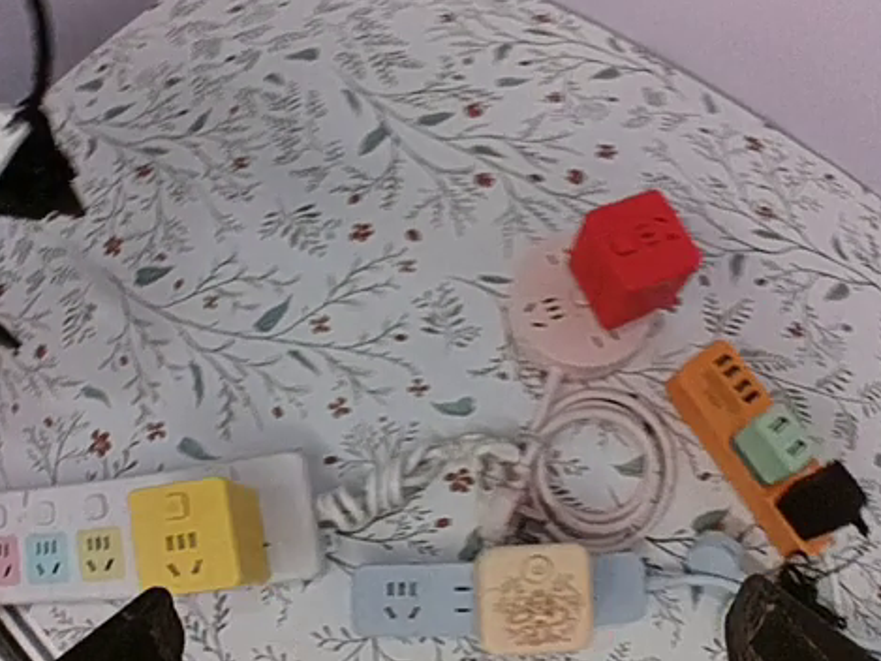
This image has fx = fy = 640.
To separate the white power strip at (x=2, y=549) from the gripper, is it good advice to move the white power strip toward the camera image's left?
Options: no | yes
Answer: yes
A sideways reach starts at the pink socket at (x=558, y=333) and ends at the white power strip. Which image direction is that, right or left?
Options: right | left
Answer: left
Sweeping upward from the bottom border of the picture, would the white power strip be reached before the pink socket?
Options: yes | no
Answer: yes
